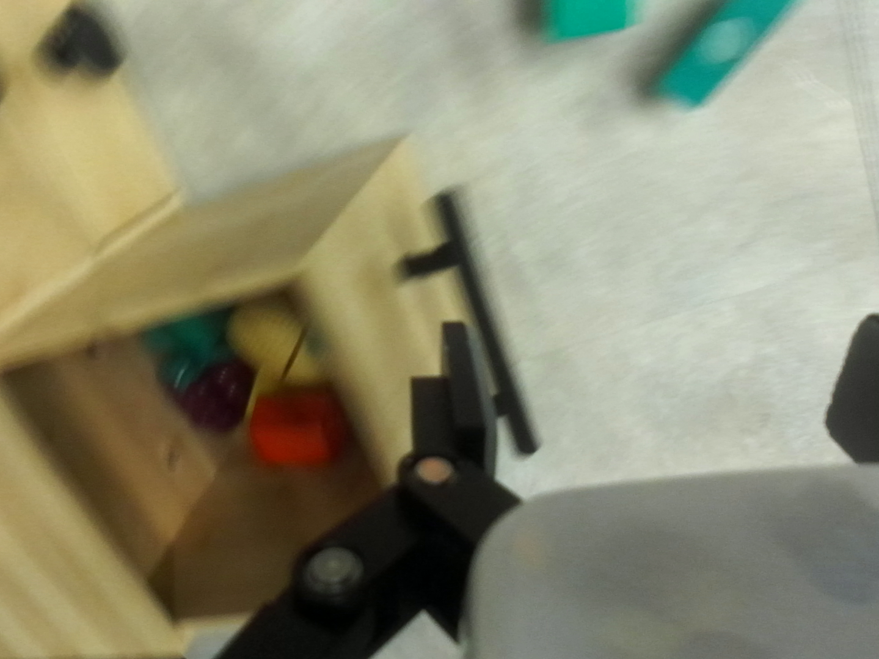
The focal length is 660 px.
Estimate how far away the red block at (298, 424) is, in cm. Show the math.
Actual size ~ 4.1 cm
Edges: (295, 392), (302, 465)
Size in the image = sqrt((302 - 295)**2 + (465 - 392)**2) = 73 px
Depth = focal length * actual size / size in the image = 660 * 4.1 / 73 = 37.1 cm
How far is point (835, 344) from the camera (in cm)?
33.1
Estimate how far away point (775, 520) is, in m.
0.076
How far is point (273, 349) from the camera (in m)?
0.357
